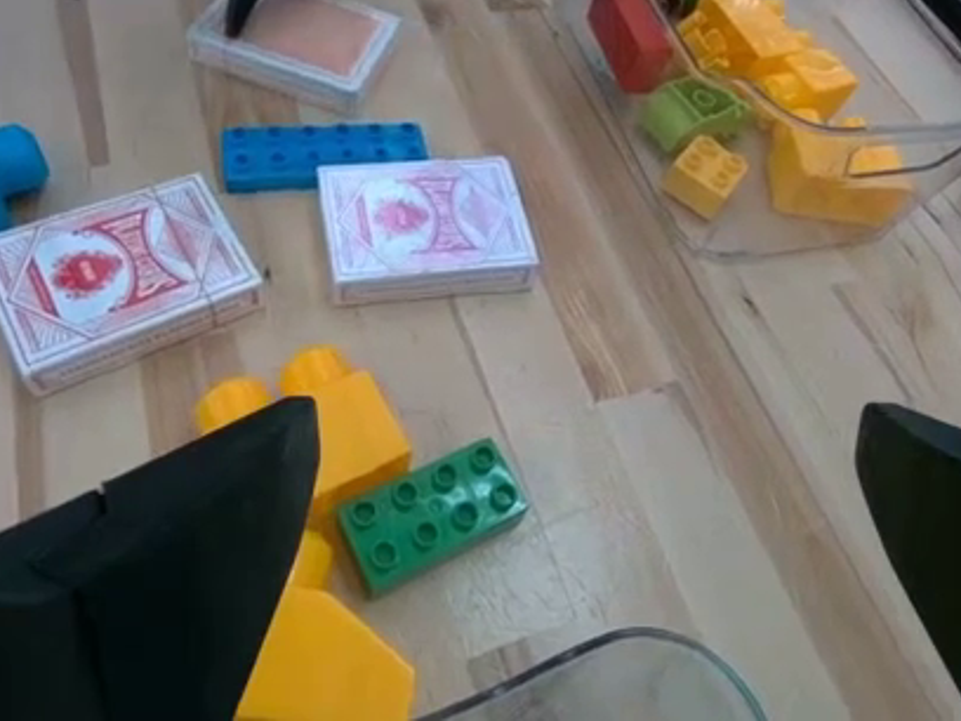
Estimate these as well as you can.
If you slide a sheet of paper up over the printed photo from its bottom edge, which of the yellow brick at pixel (700, 180) or the green brick at pixel (455, 500) gets hidden first?
the green brick
If this photo were mirrored by mistake, on which side of the chunky blue block at pixel (272, 154) would the green brick at pixel (455, 500) appear, right or left?
left
If a cursor moved straight across the picture from right to left, would it pass the green brick at pixel (455, 500) before the chunky blue block at pixel (272, 154)?
yes
If the picture were mirrored top-to-bottom, would the green brick at pixel (455, 500) then sit nearer the bottom edge than the chunky blue block at pixel (272, 154)?
no
